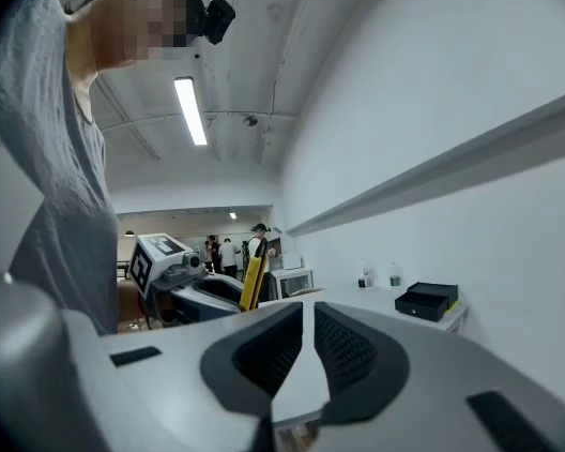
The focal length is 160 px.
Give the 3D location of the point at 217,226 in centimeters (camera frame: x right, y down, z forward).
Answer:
(-190.9, 2.1, 468.2)

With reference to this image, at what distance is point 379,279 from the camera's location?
1.010 metres

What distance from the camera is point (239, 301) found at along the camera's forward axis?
0.799ft

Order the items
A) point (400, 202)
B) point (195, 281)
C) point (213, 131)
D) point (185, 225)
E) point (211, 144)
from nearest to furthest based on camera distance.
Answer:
point (195, 281), point (400, 202), point (213, 131), point (211, 144), point (185, 225)

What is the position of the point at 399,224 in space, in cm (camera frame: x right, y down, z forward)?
(70.7, -0.6, 83.0)

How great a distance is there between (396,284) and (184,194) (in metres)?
3.391

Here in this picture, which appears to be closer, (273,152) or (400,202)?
(400,202)

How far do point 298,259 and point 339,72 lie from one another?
237.6cm

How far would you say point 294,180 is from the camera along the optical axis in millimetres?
2295

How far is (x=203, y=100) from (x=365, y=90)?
1.887m

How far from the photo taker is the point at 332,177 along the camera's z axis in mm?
1298

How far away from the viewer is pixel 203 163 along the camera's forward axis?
117.84 inches

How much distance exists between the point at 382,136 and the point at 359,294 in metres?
1.005

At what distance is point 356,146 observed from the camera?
94.9 centimetres

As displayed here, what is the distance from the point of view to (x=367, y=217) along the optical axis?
1.108 meters

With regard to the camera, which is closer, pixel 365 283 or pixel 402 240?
pixel 402 240

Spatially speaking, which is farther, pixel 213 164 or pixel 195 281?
pixel 213 164

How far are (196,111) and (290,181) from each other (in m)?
1.592

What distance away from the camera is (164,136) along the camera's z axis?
2.367 metres

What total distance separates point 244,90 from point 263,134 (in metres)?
0.672

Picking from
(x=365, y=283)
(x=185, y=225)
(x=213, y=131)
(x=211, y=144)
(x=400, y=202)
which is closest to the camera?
(x=400, y=202)

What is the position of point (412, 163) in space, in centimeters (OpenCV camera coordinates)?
(58.7, -28.8, 57.0)

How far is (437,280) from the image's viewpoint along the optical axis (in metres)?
0.593
